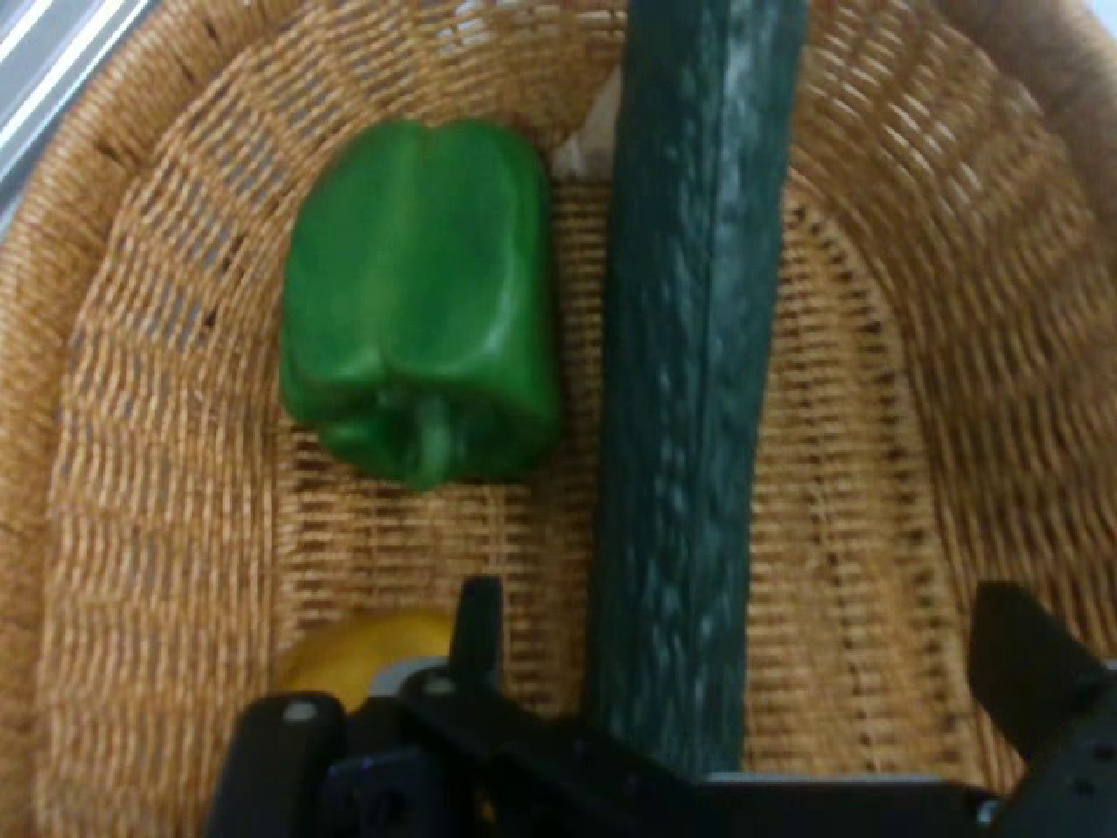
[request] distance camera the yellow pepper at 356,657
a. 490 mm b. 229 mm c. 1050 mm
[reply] b. 229 mm
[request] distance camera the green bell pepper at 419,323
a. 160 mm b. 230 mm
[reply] b. 230 mm
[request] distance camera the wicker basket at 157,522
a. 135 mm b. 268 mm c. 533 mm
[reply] b. 268 mm
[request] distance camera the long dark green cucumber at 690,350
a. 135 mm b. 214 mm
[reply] b. 214 mm
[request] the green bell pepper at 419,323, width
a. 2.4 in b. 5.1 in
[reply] a. 2.4 in
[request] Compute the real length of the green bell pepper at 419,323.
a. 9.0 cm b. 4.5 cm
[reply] a. 9.0 cm
